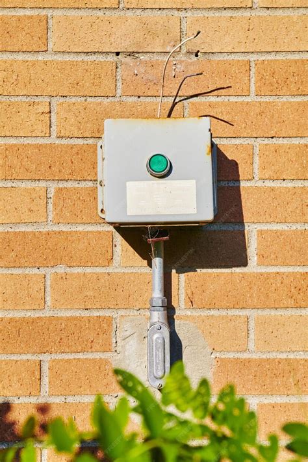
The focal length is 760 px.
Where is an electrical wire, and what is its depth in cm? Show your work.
Location: (166, 65)
Endpoints: (157, 116), (198, 30)
Span in pixels = √((198 − 157)² + (116 − 30)²) = 95 px
Physical span ≈ 14.6 cm
Distance from the camera = focal length × physical span ÷ span in pixels = 760 × 14.6 ÷ 95 = 116.8 cm
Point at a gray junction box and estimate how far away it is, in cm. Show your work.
Location: (157, 171)
Endpoints: (99, 175), (216, 167)
Span in pixels = √((216 − 99)² + (175 − 167)²) = 117 px
Physical span ≈ 17.0 cm
Distance from the camera = focal length × physical span ÷ span in pixels = 760 × 17.0 ÷ 117 = 110.4 cm
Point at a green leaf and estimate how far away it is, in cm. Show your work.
Location: (143, 401)
Endpoints: (121, 369), (162, 431)
Span in pixels = √((162 − 121)² + (431 − 369)²) = 74 px
Physical span ≈ 7.3 cm
Distance from the camera = focal length × physical span ÷ span in pixels = 760 × 7.3 ÷ 74 = 75.0 cm
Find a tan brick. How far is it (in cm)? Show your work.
Location: (176, 73)
Endpoints: (123, 78), (249, 77)
Span in pixels = √((249 − 123)² + (78 − 77)²) = 126 px
Physical span ≈ 19.7 cm
Distance from the camera = focal length × physical span ÷ span in pixels = 760 × 19.7 ÷ 126 = 118.8 cm
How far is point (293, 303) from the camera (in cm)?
117.7
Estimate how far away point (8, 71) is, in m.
1.184
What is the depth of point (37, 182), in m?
1.181
